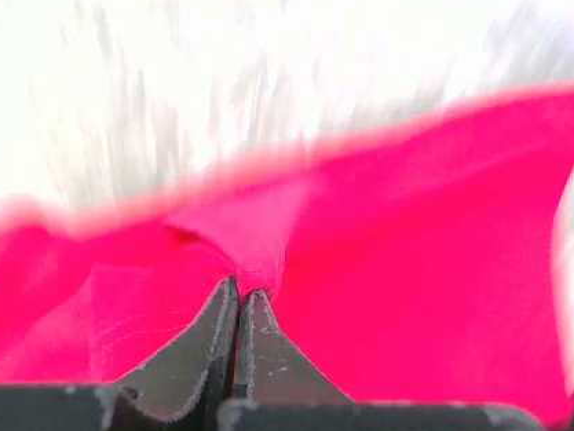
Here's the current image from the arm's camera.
1. Estimate how far from the lens point [39, 285] is. Measure in inches.
15.9
2. How far back from the lens is point [172, 4], in inches?
20.8
3. Quick one: point [486, 223] or point [15, 331], which is farther out from the camera?
point [486, 223]
4. I'd like the distance from the camera to point [384, 204]. Measure in inches.
19.5
5. What is the distance between the camera and point [192, 0], in inches?
21.3
6. Give me the range from the camera to point [164, 73]. Measure in inches.
19.6
